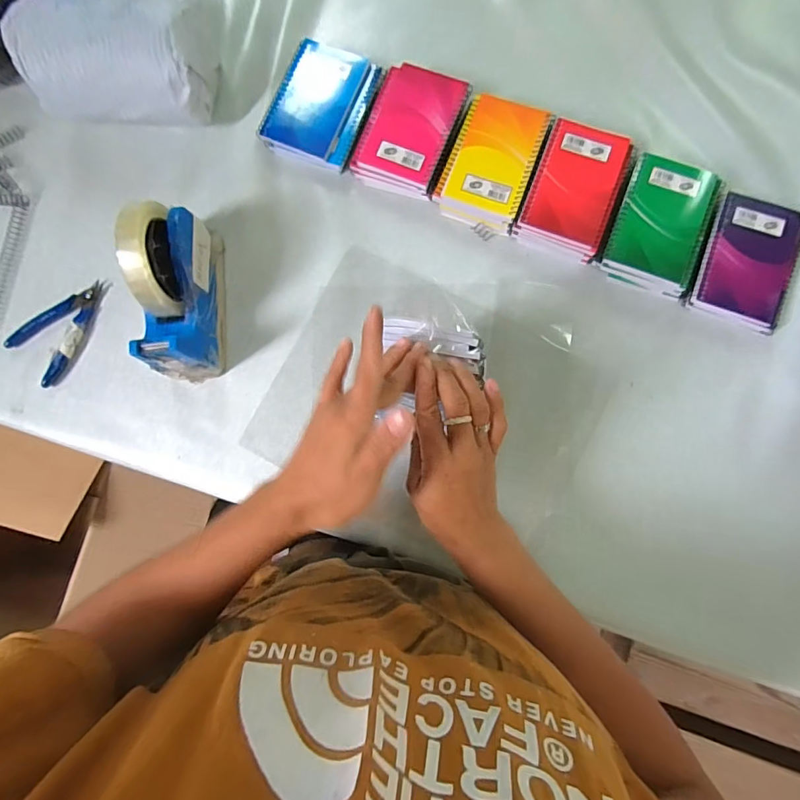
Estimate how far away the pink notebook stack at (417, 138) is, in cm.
49.6
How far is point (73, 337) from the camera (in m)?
0.484
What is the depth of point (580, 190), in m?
0.465
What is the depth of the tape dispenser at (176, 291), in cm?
43.4
